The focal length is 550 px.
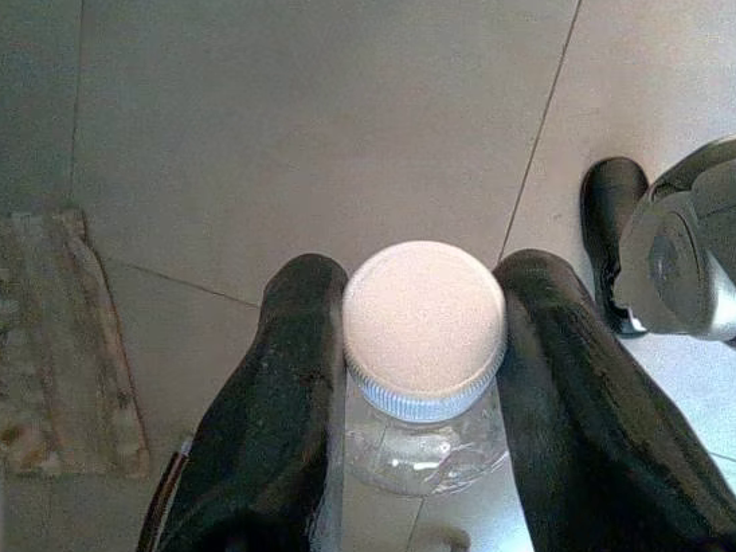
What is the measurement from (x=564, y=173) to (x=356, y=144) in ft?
0.767

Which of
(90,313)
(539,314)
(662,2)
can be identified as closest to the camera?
(539,314)

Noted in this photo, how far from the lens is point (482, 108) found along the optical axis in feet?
1.893

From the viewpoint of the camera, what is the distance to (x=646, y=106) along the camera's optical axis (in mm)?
541

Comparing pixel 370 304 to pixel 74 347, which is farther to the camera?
pixel 74 347

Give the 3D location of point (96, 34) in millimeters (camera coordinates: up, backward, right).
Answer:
(302, -667, -339)

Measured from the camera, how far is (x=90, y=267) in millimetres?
742

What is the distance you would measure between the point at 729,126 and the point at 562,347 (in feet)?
1.953

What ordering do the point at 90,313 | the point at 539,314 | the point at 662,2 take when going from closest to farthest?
1. the point at 539,314
2. the point at 662,2
3. the point at 90,313

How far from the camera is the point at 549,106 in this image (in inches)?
22.22

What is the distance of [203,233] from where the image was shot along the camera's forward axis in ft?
2.305

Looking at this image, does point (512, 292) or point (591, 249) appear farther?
point (591, 249)

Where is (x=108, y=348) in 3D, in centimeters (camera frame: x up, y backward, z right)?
(-10.2, -77.1, -36.5)

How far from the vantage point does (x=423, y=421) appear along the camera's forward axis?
0.091 metres

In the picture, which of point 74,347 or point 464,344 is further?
point 74,347

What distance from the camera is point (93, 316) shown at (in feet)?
2.498

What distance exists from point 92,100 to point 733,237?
0.727m

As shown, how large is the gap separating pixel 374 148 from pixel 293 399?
0.578 metres

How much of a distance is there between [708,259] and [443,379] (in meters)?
0.218

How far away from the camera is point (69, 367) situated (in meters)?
0.795

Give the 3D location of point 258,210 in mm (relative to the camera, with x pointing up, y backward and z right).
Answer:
(82, -670, -134)

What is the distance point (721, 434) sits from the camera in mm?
606

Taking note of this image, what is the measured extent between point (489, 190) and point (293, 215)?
0.236m
